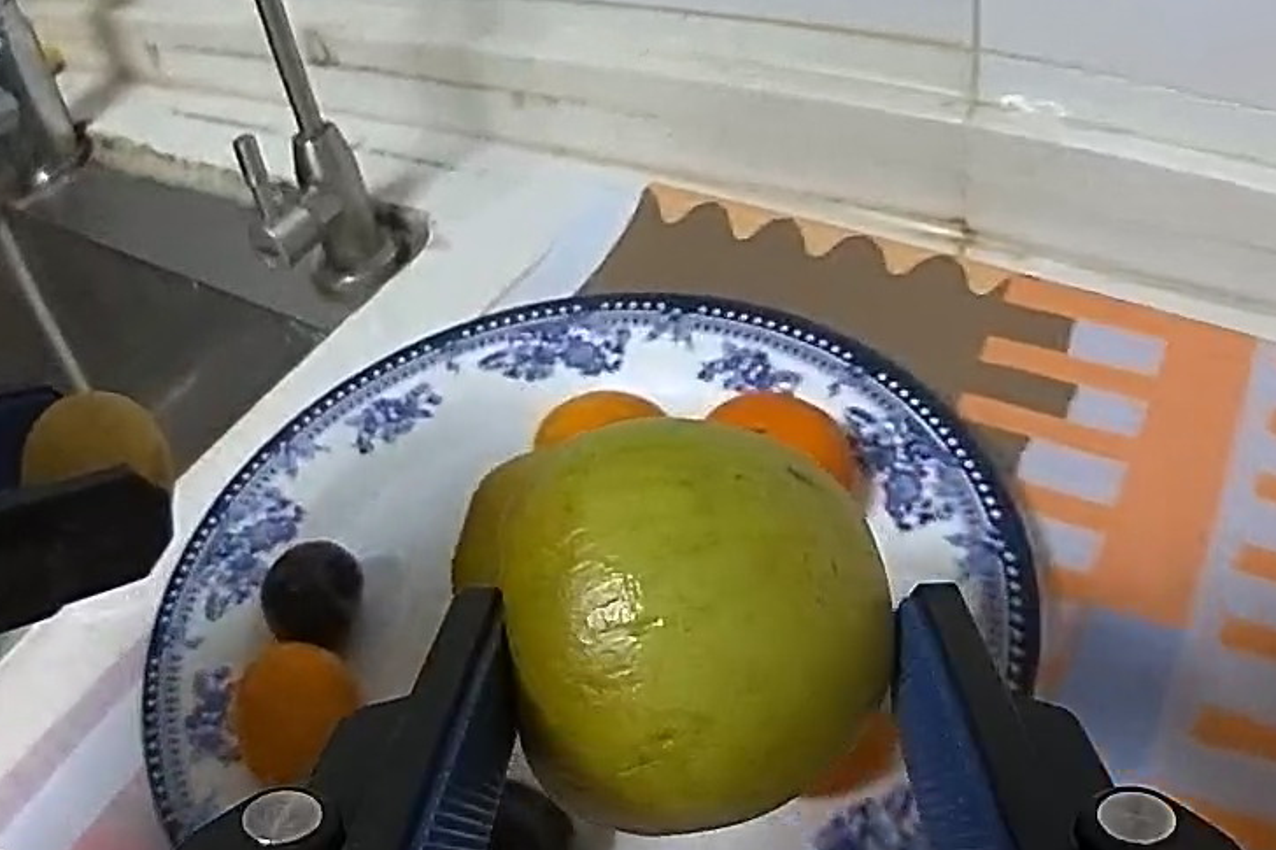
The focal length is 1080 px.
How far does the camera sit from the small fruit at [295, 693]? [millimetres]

Close to 214 mm.

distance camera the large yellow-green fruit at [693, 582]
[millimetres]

I'd estimate 102 mm.

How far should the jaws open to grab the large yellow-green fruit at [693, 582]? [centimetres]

I'd put it at 4.0 cm.

